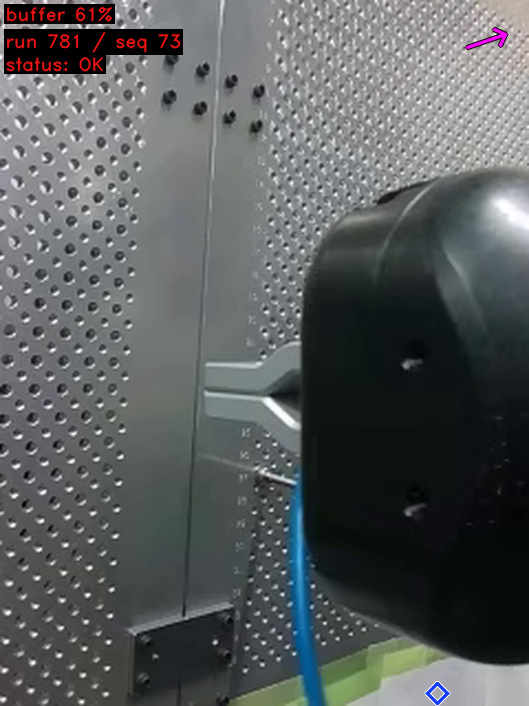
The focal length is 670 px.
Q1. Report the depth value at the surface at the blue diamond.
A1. 81.8 centimetres

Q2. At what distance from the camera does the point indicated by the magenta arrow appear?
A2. 83.2 centimetres

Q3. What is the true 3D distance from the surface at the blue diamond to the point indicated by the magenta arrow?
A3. 80.5 centimetres

